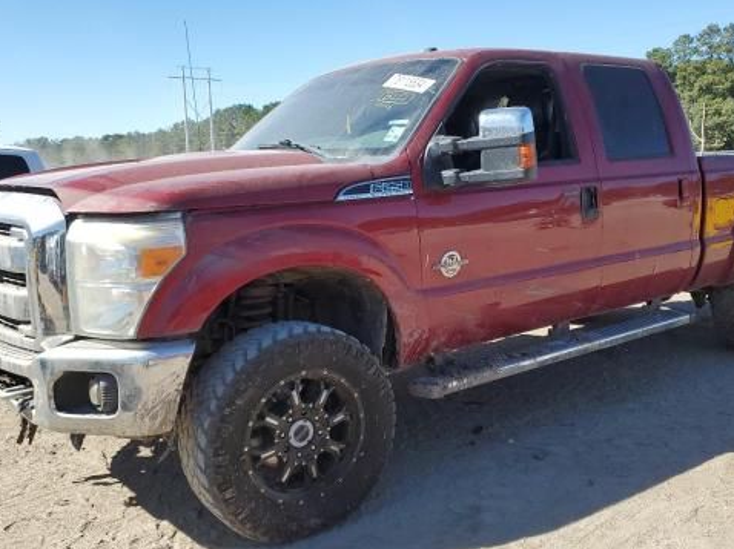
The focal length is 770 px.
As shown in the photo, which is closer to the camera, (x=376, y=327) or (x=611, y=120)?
(x=376, y=327)

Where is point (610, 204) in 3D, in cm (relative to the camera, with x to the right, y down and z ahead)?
(136, -39, 424)

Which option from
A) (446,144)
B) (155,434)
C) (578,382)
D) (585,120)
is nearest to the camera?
(155,434)

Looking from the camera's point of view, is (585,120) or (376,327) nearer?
(376,327)

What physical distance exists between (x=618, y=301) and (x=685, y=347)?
169cm

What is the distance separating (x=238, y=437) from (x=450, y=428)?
5.60 feet

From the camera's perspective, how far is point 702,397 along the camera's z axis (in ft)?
15.2

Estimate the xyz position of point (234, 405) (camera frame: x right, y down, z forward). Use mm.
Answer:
(-493, 489, 2872)

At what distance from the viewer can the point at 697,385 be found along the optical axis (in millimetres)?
4874

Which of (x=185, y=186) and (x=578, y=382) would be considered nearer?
(x=185, y=186)

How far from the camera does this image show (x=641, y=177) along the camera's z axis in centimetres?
442

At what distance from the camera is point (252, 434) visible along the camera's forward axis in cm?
302

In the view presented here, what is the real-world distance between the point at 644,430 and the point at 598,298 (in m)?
0.78

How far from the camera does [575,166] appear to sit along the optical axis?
411 cm

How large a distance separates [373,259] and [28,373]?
141cm

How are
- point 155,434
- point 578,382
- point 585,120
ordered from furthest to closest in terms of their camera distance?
point 578,382, point 585,120, point 155,434

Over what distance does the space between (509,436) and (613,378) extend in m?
1.36

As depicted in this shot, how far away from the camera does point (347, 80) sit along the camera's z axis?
428 cm

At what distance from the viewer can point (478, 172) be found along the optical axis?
3.44 metres

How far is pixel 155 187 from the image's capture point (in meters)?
2.89

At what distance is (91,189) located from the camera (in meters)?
3.01

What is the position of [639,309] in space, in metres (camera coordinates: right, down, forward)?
(1.87, 0.24, 5.19)

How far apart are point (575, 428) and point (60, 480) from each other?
2.68m
